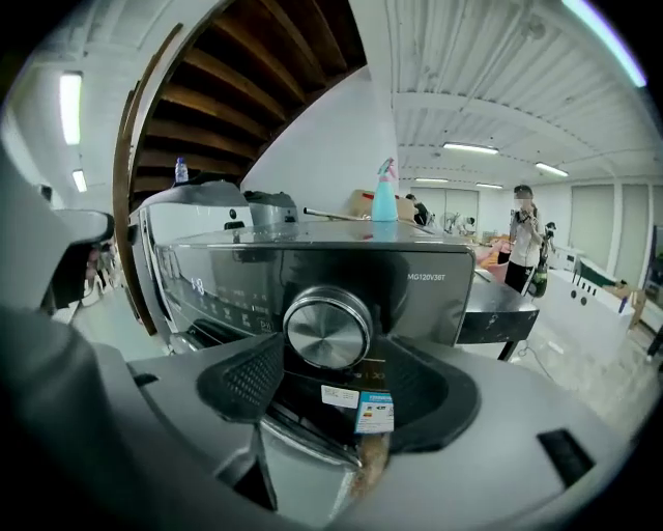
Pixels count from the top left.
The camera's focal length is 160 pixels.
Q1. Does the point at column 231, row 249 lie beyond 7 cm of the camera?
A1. yes

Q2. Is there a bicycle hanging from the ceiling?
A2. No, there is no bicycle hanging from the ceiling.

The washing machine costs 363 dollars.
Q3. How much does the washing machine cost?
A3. 363 dollars

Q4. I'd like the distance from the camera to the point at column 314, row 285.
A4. 11.5 cm

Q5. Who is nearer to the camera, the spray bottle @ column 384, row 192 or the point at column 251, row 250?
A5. the point at column 251, row 250

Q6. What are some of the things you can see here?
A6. Washing machine, bottles, stairs, people, ceiling lights

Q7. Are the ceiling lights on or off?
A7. The ceiling lights are on.

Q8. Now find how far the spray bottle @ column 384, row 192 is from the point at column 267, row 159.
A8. 167.0 cm

